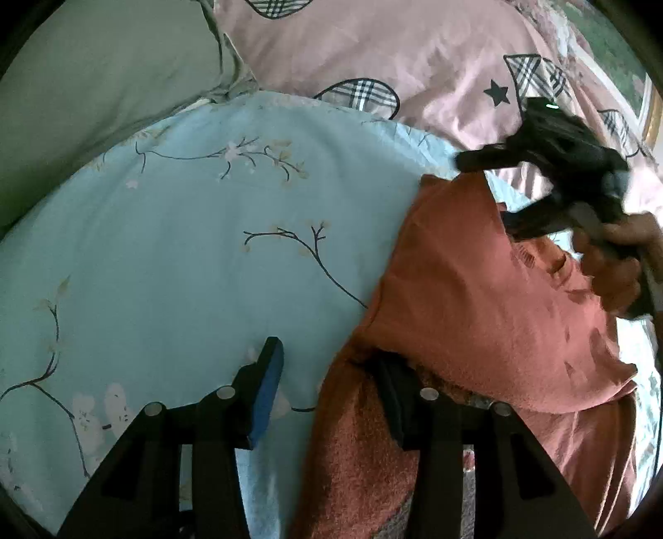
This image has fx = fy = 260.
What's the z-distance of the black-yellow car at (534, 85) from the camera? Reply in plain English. This photo doesn't show any black-yellow car.
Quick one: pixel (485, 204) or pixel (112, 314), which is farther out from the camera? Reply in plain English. Pixel (485, 204), I'd say.
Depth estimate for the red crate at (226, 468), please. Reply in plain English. I can't spot any red crate.
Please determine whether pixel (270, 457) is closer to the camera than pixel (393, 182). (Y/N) Y
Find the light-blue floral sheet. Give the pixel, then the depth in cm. (186, 249), 14.1cm
